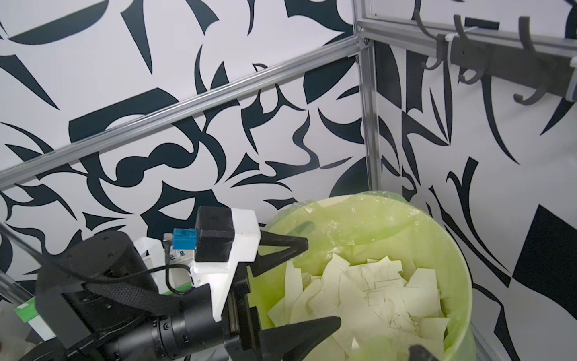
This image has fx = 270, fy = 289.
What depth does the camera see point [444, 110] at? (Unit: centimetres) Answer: Close to 47.5 cm.
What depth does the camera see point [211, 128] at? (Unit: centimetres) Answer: Close to 70.3 cm.
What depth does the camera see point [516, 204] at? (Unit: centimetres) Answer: Close to 37.1 cm.
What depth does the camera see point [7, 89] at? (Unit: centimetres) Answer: Close to 59.1 cm.
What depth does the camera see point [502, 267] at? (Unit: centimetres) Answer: Close to 42.2 cm.
